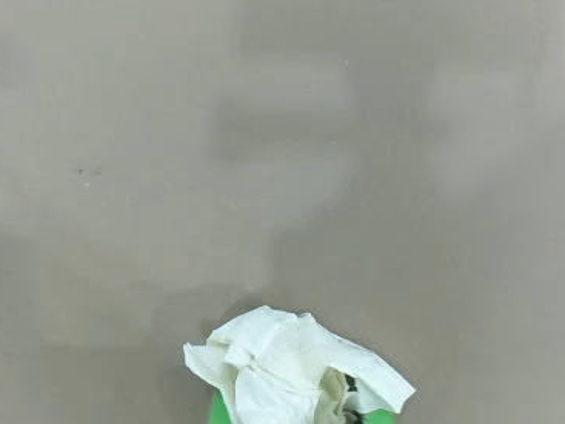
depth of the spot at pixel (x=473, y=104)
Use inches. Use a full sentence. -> Relative to the camera, the spot at pixel (x=473, y=104) sits at a depth of 5.4in.
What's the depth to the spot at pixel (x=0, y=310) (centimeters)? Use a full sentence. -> The depth of the spot at pixel (x=0, y=310) is 16.1cm.
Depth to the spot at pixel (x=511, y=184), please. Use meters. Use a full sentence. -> The distance from the camera to the spot at pixel (x=511, y=184) is 0.138m.
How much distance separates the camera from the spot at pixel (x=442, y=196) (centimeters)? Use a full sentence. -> The distance from the camera to the spot at pixel (x=442, y=196) is 14.1cm.
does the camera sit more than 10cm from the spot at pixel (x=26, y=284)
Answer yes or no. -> yes
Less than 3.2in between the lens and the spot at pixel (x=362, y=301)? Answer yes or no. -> no
